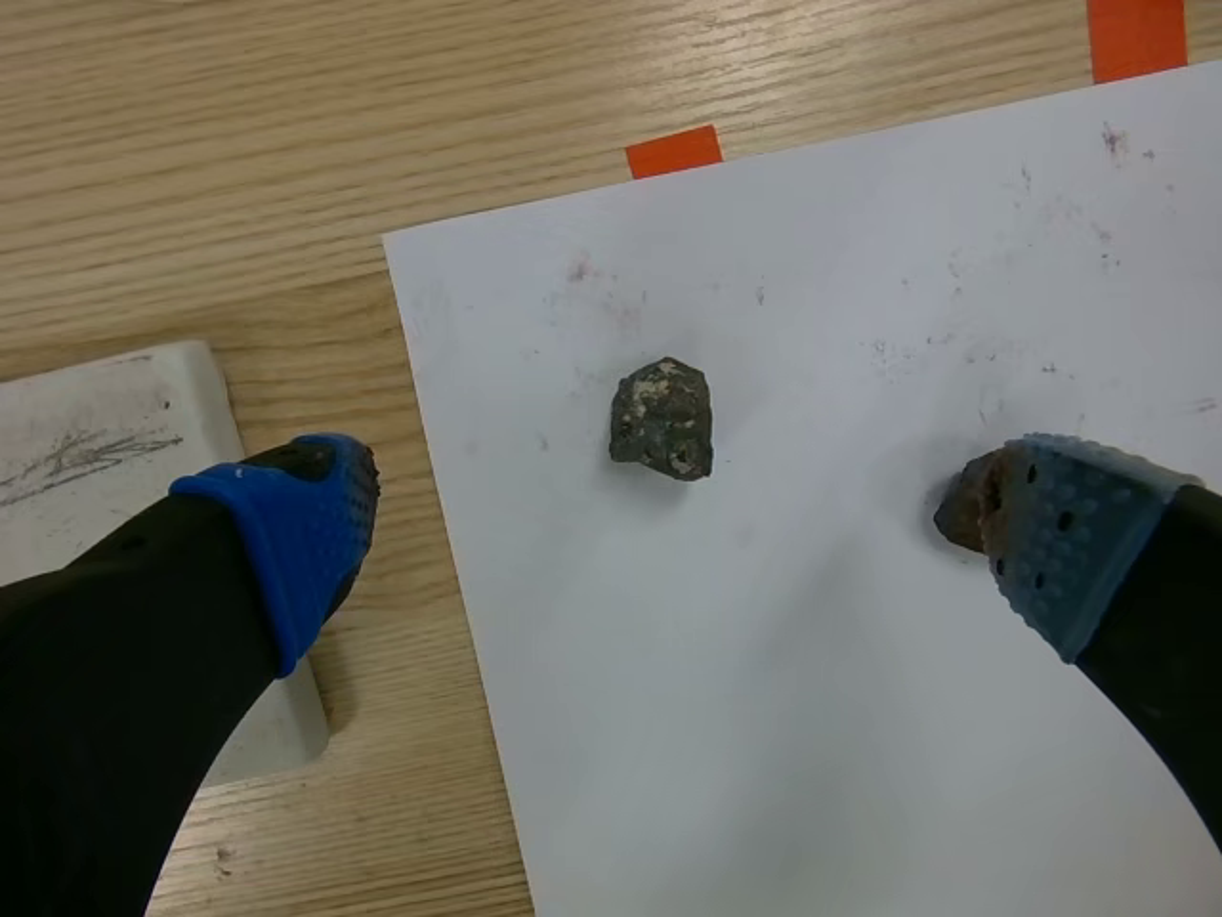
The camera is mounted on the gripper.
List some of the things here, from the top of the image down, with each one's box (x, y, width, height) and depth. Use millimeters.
- white paper sheet: [386, 65, 836, 852]; 181 mm
- orange tape: [626, 124, 98, 56]; 164 mm
- dark grey rock: [609, 357, 105, 124]; 160 mm

